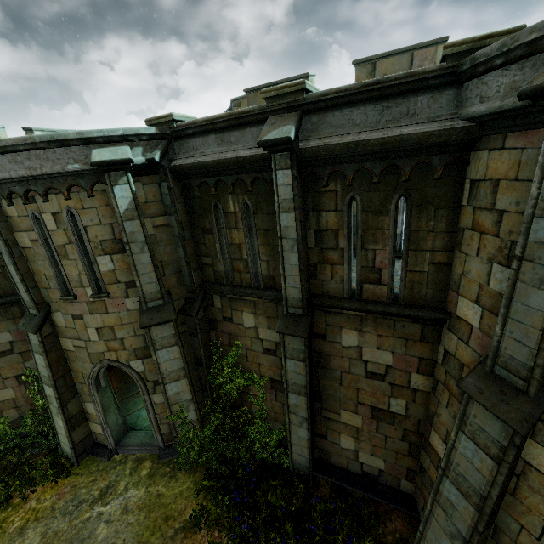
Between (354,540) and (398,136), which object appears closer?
(398,136)

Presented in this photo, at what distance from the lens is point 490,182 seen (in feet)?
14.4

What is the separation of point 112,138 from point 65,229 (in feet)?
9.08

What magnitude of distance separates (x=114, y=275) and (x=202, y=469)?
6.97 metres

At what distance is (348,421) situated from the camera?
7.83 m

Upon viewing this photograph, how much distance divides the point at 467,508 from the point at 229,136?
29.3 feet

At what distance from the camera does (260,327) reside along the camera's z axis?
830cm

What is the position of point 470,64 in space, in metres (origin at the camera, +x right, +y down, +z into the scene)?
(2.90, -3.04, 3.98)

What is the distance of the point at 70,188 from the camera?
6891mm

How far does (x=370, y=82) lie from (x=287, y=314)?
207 inches

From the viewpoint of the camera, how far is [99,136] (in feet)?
20.8

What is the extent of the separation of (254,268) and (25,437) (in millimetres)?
11721

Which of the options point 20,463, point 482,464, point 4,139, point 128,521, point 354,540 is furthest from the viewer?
point 20,463

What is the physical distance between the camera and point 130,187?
6.95 metres

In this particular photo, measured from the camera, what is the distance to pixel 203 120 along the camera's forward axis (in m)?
6.44

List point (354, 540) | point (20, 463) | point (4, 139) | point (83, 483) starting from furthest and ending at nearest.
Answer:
point (20, 463) > point (83, 483) > point (354, 540) > point (4, 139)

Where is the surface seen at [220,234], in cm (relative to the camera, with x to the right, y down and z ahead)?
(-149, -109, 787)

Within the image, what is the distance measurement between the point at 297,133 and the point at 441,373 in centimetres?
607

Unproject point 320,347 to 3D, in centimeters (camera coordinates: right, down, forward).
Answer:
(136, 209, 755)

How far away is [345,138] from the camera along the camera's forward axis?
17.4 feet

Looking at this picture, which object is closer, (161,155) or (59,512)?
(161,155)

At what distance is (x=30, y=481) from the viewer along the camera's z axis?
30.2 ft
